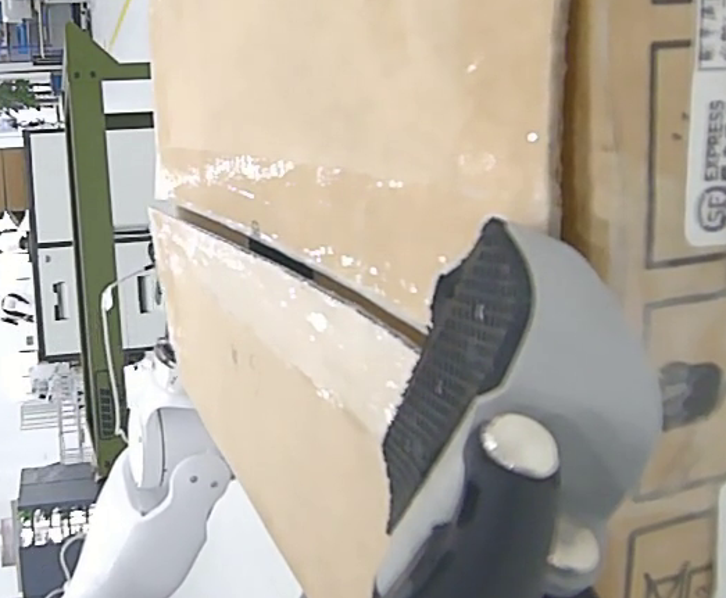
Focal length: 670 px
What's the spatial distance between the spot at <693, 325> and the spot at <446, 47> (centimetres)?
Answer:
6 cm.
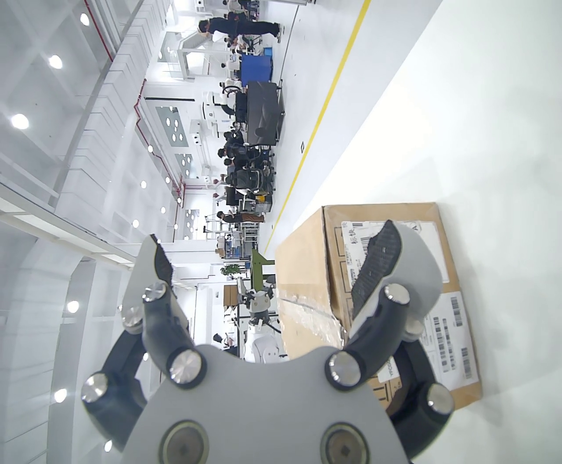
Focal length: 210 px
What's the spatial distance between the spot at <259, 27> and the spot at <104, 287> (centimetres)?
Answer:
621 cm.
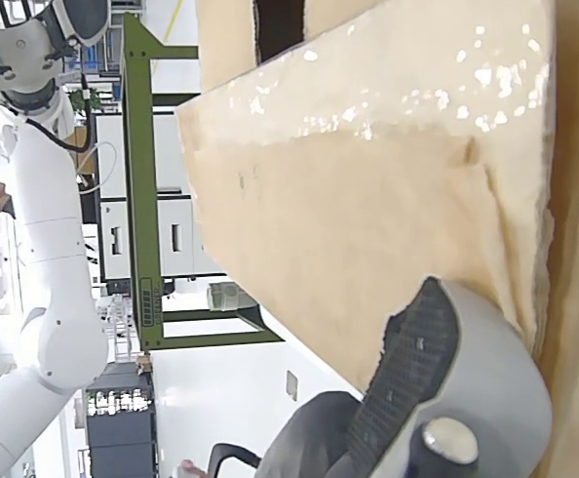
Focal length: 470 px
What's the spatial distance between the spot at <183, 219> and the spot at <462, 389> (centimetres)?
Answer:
190 cm.
